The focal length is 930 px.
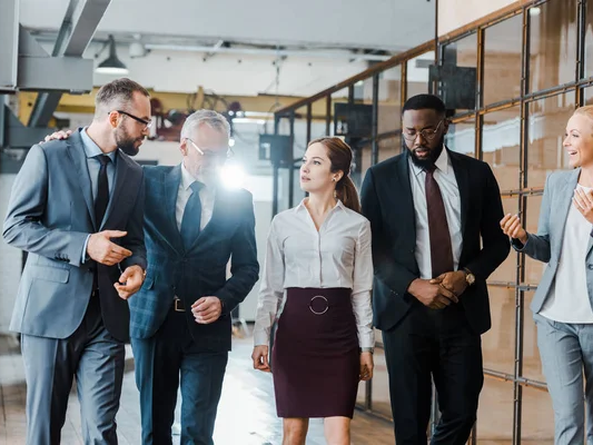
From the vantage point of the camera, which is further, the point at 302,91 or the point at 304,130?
the point at 302,91

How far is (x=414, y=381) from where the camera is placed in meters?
3.49

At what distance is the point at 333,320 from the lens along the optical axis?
3360mm

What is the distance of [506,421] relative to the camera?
486cm

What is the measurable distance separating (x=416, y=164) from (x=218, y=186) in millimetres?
777

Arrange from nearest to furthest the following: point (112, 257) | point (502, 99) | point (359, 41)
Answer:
point (112, 257) < point (502, 99) < point (359, 41)

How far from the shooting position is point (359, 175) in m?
7.17

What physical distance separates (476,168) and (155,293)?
133 cm

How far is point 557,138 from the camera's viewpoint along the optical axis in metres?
4.46

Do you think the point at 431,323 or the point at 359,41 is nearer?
the point at 431,323

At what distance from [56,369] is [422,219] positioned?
56.9 inches

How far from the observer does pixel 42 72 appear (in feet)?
23.3

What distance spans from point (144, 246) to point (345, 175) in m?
0.82

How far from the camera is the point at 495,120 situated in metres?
5.06

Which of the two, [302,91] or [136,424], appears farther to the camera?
[302,91]

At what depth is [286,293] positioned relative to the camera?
3429 millimetres

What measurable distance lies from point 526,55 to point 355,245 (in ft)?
6.08

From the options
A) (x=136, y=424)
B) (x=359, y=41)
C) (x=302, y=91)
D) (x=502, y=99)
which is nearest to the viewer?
(x=502, y=99)

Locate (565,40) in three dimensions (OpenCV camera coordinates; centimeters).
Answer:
(128, -86, 440)

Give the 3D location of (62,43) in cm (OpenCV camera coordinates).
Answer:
(-184, -141, 734)

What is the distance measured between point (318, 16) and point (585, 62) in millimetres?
4316

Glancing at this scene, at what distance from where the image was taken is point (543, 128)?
4.58m

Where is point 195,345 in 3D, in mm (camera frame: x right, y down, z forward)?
(-364, 442, 3342)
